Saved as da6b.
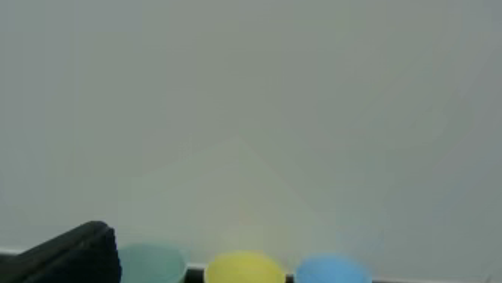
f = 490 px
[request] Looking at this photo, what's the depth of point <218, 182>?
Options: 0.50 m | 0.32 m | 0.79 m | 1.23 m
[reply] 0.50 m
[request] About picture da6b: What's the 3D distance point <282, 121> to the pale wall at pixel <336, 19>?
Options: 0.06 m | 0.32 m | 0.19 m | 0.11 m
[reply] 0.11 m
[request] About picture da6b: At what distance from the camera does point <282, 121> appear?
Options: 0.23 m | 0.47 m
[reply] 0.47 m
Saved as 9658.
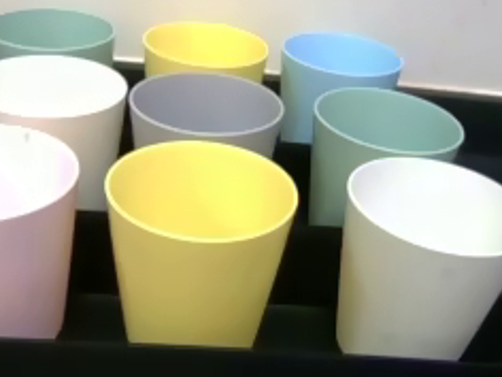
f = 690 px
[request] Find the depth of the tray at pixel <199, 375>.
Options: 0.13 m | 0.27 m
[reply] 0.27 m
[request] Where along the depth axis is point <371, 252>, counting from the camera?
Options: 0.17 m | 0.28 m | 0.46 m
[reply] 0.28 m
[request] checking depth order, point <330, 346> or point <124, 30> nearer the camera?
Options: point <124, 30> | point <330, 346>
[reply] point <330, 346>
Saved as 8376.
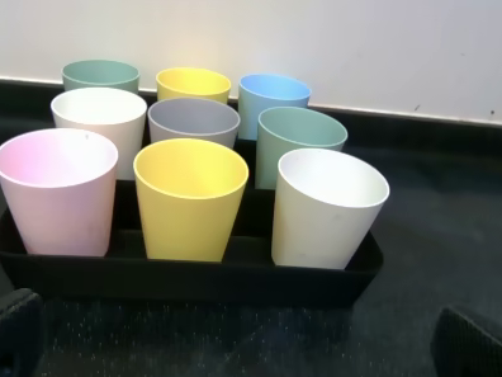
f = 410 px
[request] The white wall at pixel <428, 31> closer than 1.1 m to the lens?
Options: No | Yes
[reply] Yes
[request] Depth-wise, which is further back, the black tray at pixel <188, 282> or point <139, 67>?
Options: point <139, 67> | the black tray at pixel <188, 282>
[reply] point <139, 67>
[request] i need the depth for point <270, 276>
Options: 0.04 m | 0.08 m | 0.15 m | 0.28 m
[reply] 0.28 m
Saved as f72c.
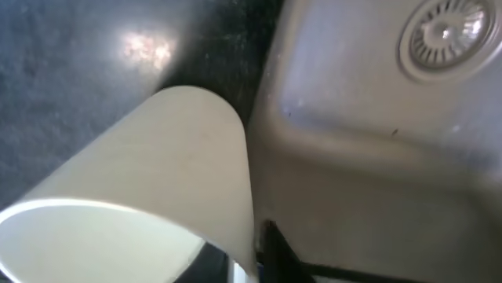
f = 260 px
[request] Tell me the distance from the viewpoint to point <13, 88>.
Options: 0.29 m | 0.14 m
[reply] 0.14 m
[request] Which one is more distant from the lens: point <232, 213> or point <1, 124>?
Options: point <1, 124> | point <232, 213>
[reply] point <1, 124>
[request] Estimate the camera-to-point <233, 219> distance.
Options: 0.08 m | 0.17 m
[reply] 0.08 m
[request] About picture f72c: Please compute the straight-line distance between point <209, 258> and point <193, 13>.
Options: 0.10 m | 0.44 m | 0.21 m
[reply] 0.10 m
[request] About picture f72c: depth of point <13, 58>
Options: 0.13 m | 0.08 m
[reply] 0.13 m
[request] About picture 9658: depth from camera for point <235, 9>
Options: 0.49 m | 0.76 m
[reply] 0.49 m
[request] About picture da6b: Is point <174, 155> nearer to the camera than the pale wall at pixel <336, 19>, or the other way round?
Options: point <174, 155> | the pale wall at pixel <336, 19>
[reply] the pale wall at pixel <336, 19>
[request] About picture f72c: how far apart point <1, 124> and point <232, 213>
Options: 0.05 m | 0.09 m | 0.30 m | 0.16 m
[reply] 0.16 m
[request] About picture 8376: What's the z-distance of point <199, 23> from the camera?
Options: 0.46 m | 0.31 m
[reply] 0.46 m
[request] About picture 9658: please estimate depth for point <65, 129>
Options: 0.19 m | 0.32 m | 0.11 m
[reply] 0.32 m
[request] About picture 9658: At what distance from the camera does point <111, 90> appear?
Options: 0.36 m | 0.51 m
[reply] 0.36 m
